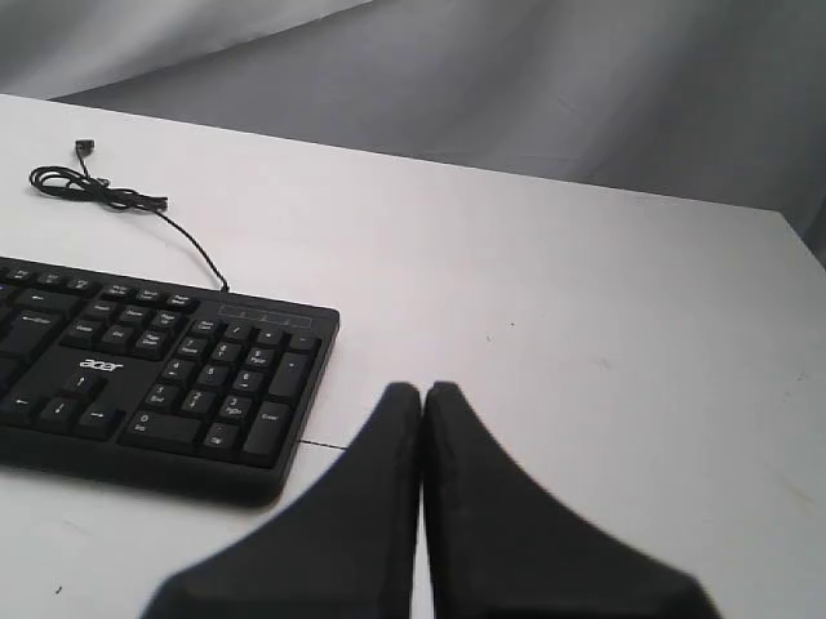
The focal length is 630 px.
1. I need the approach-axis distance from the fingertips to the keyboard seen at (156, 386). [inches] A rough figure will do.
8 inches
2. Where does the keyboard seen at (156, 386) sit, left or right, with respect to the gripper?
left
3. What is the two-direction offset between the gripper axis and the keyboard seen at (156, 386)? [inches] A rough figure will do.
left 5 inches and down 4 inches
